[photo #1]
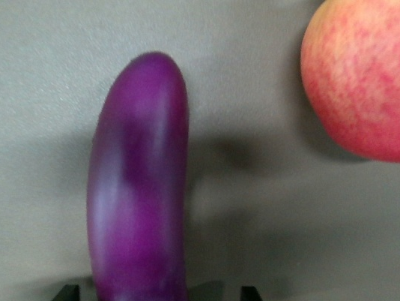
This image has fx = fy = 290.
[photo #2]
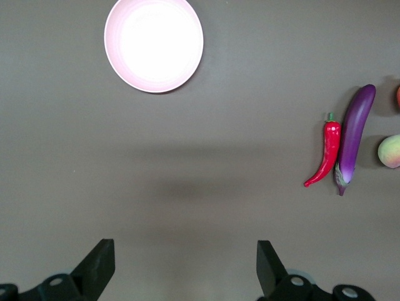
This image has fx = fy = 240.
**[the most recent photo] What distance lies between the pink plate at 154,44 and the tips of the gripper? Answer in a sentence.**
It's 44.8 cm.

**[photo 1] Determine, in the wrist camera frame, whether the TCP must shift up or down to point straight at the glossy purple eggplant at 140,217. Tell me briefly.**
Up, toward the glossy purple eggplant at 140,217.

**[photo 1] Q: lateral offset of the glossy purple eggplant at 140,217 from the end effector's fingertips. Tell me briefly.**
0.4 cm to the left or so.

